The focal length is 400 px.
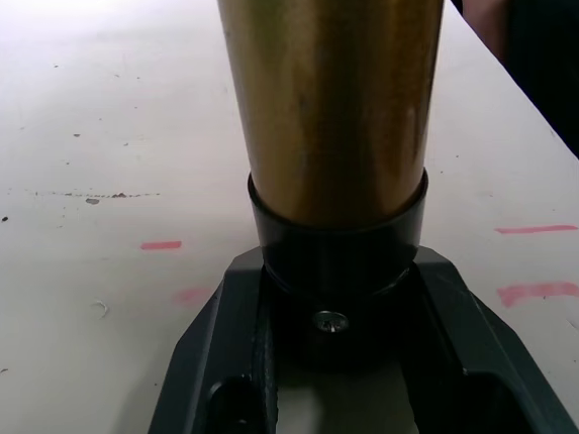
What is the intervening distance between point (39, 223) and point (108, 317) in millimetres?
46

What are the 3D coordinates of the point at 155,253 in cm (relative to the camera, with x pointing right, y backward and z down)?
(-3.7, -10.9, 1.0)

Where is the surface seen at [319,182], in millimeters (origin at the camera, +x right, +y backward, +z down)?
(4, -56, -5)

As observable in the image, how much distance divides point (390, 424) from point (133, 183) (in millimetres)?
102

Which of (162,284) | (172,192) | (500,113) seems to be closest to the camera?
(162,284)

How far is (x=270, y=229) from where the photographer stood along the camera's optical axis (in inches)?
2.52

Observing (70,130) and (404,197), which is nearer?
(404,197)

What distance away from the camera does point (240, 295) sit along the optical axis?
0.068 m

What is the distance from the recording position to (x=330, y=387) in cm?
8.3

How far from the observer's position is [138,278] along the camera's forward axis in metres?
0.104

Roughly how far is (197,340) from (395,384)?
0.044 meters

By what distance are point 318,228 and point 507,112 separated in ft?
0.447

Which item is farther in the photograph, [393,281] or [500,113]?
[500,113]

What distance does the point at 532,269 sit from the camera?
10.3 cm

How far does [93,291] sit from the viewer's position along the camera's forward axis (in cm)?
10.2

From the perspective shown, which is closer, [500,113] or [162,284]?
[162,284]

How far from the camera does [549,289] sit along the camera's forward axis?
0.099 metres

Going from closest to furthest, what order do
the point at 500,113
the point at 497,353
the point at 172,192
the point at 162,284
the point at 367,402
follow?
the point at 497,353 < the point at 367,402 < the point at 162,284 < the point at 172,192 < the point at 500,113

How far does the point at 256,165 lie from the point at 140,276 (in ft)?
0.196

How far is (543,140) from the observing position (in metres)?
0.144

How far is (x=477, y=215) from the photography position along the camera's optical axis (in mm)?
118

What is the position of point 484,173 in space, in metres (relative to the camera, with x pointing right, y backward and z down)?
(0.065, -0.132, -0.015)

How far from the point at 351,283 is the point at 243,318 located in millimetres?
18
